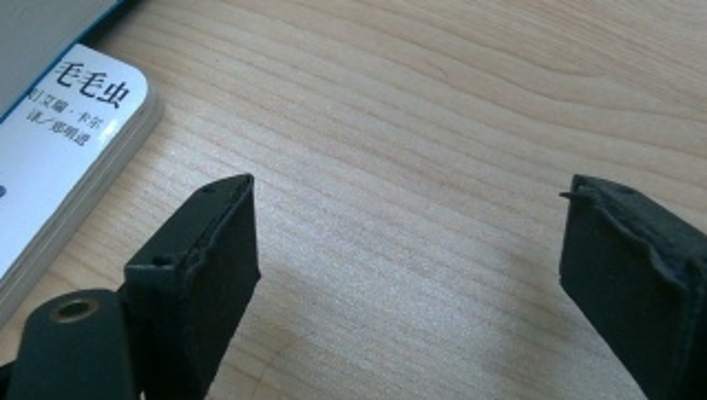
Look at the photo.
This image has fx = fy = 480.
### Tell me how far into the scene the white book seen at [12, 197] sits, measured from the camera.
[A] 12 cm
[B] 18 cm
[A]

### From the camera, how far is point [16, 241]?
[A] 18 cm
[B] 7 cm
[C] 11 cm
[D] 27 cm
[C]

### Does point [149, 107] fall at a range of less than 20 cm from the camera?
[A] Yes
[B] No
[A]

### What is the depth value of point [674, 25]?
[A] 3 cm
[B] 8 cm
[C] 14 cm
[D] 5 cm
[C]

### How far away from the viewer does point [403, 43] sit?
[A] 2 cm
[B] 8 cm
[C] 14 cm
[D] 4 cm
[C]

### What's the camera depth reading for point [655, 131]?
[A] 7 cm
[B] 13 cm
[B]

### depth from camera for point [555, 100]
[A] 13 cm
[B] 42 cm
[C] 24 cm
[A]

